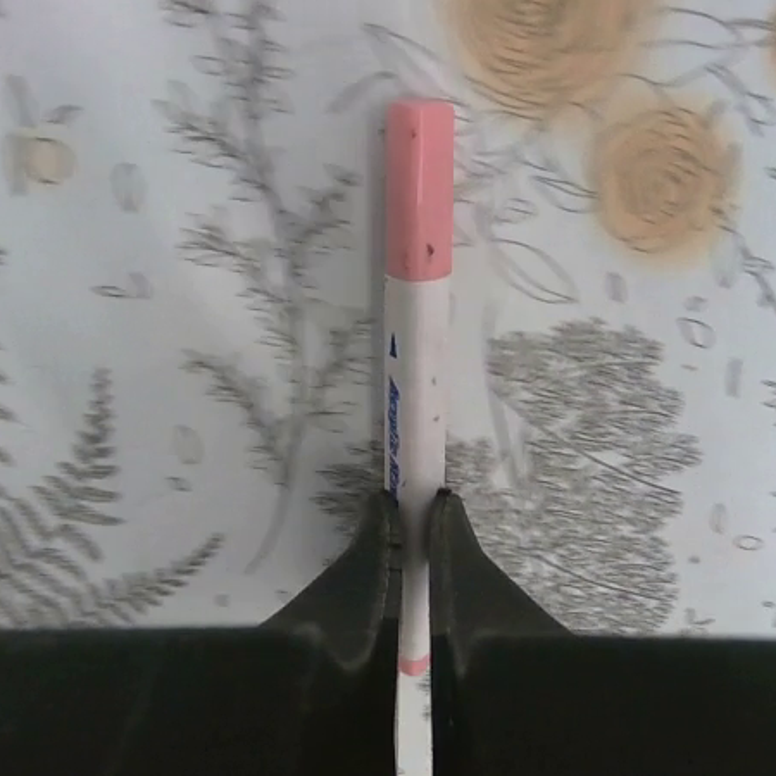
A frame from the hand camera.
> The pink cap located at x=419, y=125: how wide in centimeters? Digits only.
1.2
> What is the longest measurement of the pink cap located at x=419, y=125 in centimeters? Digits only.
3.1
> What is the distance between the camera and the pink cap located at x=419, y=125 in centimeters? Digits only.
11.8
